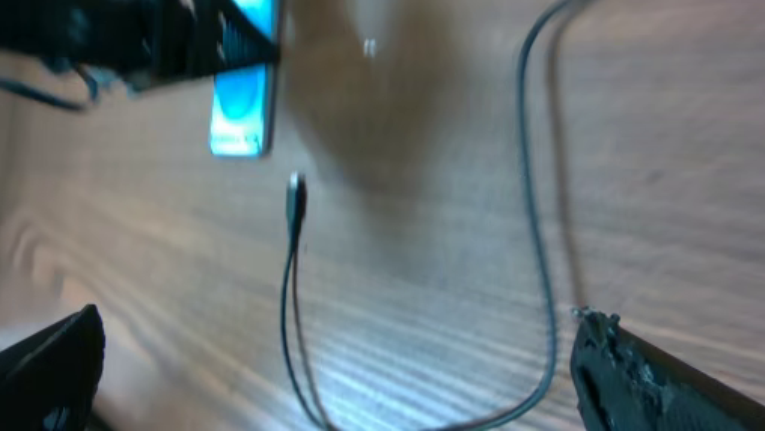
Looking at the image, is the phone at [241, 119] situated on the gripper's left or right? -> left
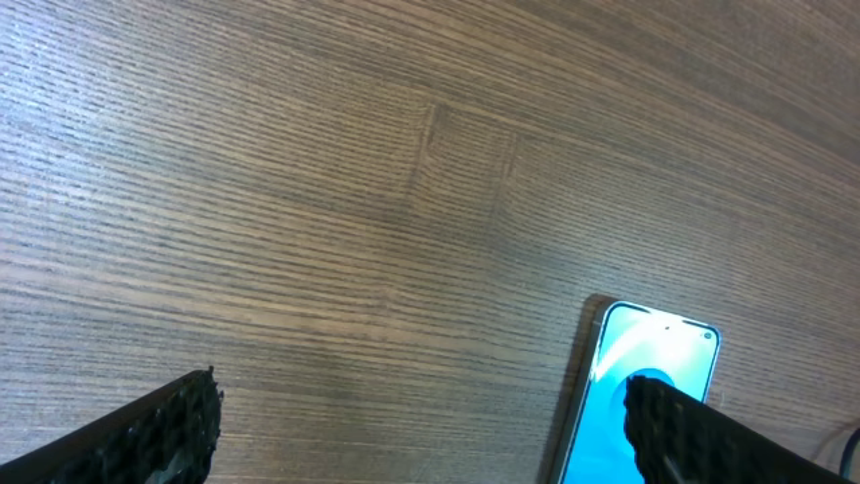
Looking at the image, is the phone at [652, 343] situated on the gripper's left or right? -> right
